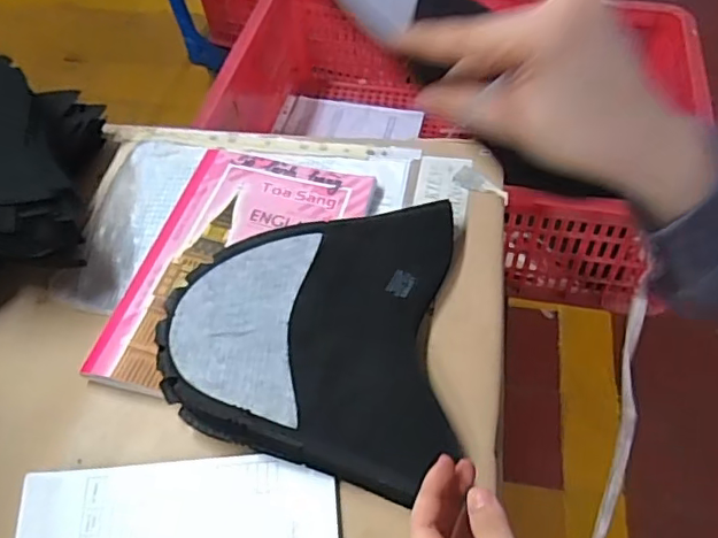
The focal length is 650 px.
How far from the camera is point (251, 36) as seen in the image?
33.50 inches

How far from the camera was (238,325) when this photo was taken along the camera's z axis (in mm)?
480

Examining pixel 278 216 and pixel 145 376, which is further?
pixel 278 216

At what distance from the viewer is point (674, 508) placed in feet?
4.01

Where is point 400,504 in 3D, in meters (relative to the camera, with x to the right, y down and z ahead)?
(0.028, 0.157, 0.431)

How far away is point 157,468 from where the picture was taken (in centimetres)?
44.8

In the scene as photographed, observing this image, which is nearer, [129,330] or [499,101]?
[499,101]

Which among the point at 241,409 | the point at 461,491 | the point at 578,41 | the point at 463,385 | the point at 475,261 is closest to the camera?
the point at 578,41

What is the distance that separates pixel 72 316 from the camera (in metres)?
0.54

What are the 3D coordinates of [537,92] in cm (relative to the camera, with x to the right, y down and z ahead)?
(8.1, -8.0, 29.6)

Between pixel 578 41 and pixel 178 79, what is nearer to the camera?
pixel 578 41

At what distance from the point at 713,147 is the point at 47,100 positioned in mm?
550

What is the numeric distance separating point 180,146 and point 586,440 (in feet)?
2.90

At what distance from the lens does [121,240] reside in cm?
57.8

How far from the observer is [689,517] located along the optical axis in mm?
1213

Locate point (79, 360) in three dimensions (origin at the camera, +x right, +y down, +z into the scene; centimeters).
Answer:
(-21.7, 7.1, 50.9)

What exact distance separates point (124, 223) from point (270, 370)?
224 mm

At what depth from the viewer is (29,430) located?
18.76 inches

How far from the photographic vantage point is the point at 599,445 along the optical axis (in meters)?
1.15

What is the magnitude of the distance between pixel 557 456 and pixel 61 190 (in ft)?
3.16

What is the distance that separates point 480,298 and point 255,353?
19.0 centimetres

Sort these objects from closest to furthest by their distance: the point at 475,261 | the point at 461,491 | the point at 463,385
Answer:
the point at 461,491 < the point at 463,385 < the point at 475,261

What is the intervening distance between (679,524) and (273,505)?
1077mm
